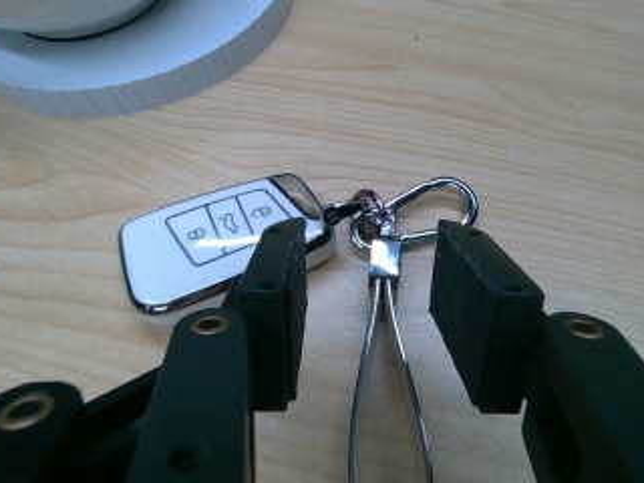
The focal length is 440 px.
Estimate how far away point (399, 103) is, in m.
0.186
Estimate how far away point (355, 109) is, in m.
0.185
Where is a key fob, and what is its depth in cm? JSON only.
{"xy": [186, 244], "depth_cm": 13.7}
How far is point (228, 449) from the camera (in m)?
0.048
